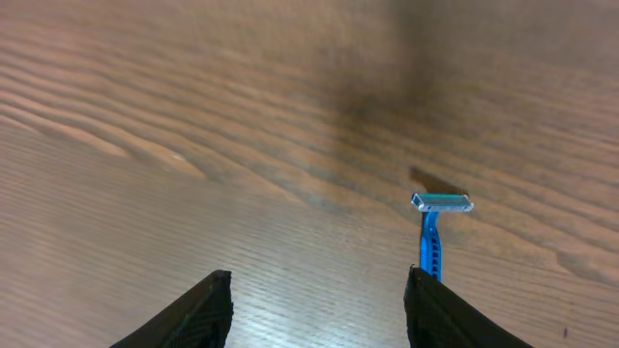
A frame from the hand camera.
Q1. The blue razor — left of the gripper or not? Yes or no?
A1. No.

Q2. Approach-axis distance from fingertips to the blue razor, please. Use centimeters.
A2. 9.5

